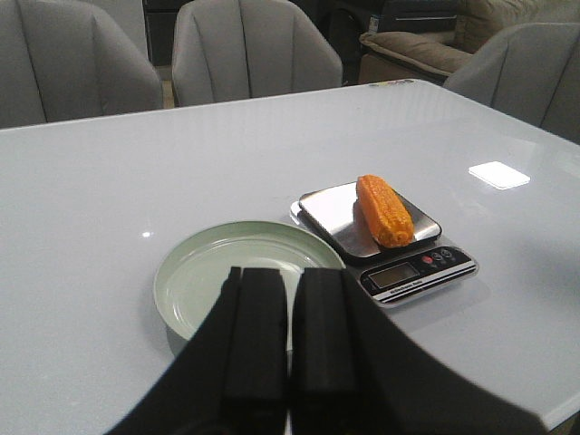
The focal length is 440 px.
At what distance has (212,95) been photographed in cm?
121.3

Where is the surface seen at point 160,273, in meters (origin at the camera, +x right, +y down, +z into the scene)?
(-0.132, 0.077, 0.455)

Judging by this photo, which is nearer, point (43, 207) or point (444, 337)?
point (444, 337)

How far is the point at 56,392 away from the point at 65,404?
0.016 m

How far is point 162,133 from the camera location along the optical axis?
809 mm

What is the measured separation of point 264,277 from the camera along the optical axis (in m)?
0.107

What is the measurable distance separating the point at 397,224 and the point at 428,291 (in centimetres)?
7.6

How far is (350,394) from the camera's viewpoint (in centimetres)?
7.7

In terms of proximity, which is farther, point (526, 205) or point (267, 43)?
point (267, 43)

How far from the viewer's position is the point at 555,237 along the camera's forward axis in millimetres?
594

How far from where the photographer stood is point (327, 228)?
1.706ft

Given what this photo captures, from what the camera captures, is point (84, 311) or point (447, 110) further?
point (447, 110)

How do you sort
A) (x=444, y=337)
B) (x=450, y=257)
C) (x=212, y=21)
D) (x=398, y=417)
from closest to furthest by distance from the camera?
(x=398, y=417) < (x=444, y=337) < (x=450, y=257) < (x=212, y=21)

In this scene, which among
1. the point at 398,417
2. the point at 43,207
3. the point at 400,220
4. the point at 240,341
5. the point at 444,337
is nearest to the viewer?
the point at 398,417

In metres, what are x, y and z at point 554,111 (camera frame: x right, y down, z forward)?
(0.681, -0.223, 1.159)

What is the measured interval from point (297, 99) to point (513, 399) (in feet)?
2.480

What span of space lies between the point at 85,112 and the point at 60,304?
753 mm

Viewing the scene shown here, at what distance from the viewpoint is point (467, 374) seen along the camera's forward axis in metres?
0.406

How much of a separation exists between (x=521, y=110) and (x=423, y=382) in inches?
49.98

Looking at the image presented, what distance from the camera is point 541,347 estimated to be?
0.437 metres

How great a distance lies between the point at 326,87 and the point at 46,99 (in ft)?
2.335

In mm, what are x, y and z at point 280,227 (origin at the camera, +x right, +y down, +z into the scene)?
(-12, 36, 534)

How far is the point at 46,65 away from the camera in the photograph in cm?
103.2
